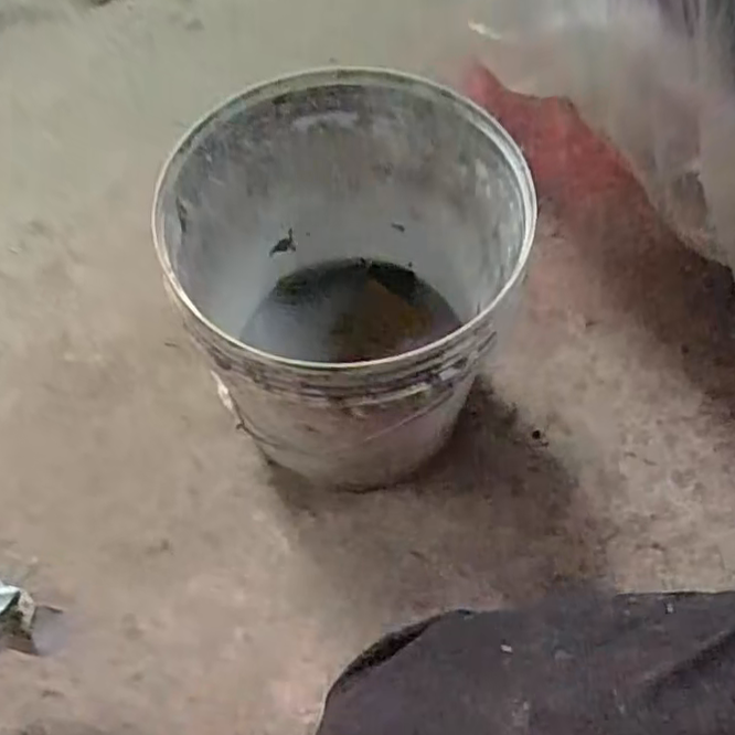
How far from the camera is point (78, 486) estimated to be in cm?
82.5

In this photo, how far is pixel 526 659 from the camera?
440 millimetres

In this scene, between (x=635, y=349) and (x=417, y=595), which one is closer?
(x=417, y=595)

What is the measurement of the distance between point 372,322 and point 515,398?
198mm

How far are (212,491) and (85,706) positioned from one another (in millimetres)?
237

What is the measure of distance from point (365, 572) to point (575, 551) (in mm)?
216

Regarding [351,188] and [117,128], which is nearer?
[351,188]

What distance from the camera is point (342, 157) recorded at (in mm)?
743

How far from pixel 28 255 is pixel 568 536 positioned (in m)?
0.806

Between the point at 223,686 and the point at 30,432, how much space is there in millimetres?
379

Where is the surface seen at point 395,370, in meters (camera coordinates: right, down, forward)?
(0.020, 0.002, 0.527)

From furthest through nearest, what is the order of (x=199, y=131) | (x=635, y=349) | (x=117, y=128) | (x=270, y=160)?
1. (x=117, y=128)
2. (x=635, y=349)
3. (x=270, y=160)
4. (x=199, y=131)

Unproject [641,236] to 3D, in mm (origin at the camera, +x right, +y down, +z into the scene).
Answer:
(360, -172, 977)

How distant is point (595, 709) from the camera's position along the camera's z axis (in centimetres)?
40.3

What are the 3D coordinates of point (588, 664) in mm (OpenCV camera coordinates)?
(126, 169, 421)

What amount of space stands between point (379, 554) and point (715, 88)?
1.742 ft

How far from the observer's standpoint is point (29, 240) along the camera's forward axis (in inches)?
40.15

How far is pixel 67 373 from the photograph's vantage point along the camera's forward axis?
91.0 centimetres

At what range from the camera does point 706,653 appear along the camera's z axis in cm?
40.7

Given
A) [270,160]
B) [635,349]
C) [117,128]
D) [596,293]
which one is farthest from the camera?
[117,128]

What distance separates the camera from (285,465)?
2.658 feet

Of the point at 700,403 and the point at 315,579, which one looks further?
the point at 700,403

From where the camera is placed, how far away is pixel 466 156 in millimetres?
698
